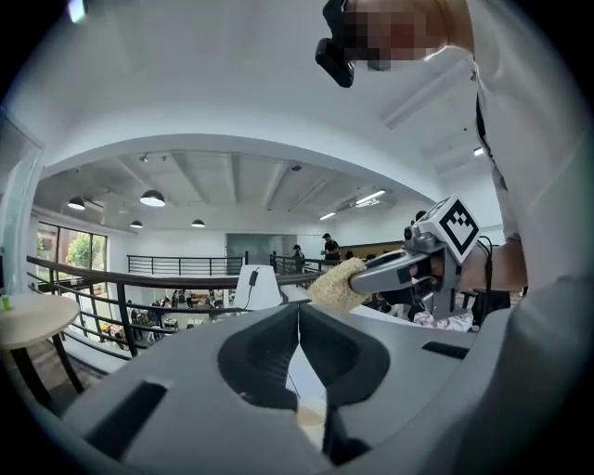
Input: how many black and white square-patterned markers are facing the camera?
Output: Just one
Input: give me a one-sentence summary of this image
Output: A fisheye view from a gripper with dark jaws, with another gripper holding a tan fuzzy item, a person at the right, and a railed upper floor overlooking a busy area below.
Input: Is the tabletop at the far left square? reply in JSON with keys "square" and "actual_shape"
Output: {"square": false, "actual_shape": "round"}
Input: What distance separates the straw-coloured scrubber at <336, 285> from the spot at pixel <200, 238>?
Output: 21 ft.
